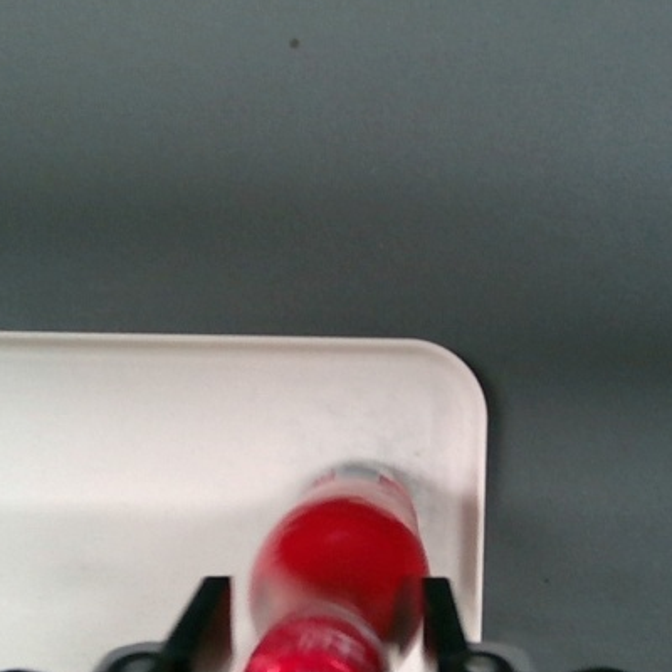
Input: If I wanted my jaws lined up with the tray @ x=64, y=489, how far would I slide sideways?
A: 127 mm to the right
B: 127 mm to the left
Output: B
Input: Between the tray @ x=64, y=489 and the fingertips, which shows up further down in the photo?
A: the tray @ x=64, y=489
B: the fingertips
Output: B
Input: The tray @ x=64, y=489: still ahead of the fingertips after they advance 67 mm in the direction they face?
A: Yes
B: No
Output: A
